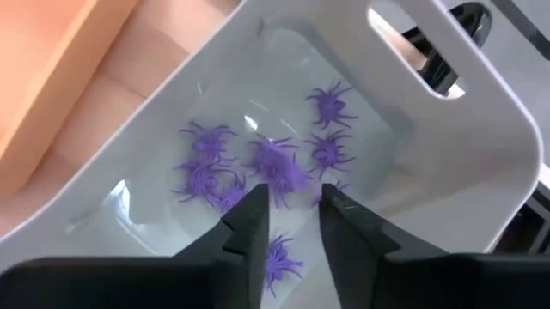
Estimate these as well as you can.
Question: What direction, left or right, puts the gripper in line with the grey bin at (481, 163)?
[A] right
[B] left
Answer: [A] right

